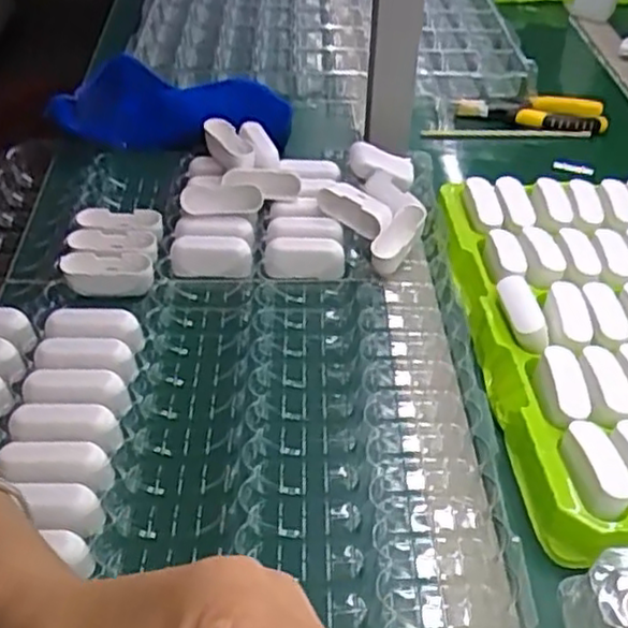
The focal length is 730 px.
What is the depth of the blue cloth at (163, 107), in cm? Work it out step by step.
Edge pixels: (50, 99), (285, 149)
Physical size ~ 23.9 cm
Apparent size = sqrt((285 - 50)**2 + (149 - 99)**2) = 240 px
Depth = focal length * physical size / apparent size = 730 * 23.9 / 240 = 72.7 cm
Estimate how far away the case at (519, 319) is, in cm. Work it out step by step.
Edge pixels: (506, 276), (540, 352)
Physical size ~ 6.2 cm
Apparent size = sqrt((540 - 506)**2 + (352 - 276)**2) = 83 px
Depth = focal length * physical size / apparent size = 730 * 6.2 / 83 = 54.5 cm
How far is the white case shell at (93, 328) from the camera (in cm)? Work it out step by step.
Edge pixels: (46, 320), (144, 337)
Physical size ~ 7.1 cm
Apparent size = sqrt((144 - 46)**2 + (337 - 320)**2) = 99 px
Depth = focal length * physical size / apparent size = 730 * 7.1 / 99 = 52.4 cm
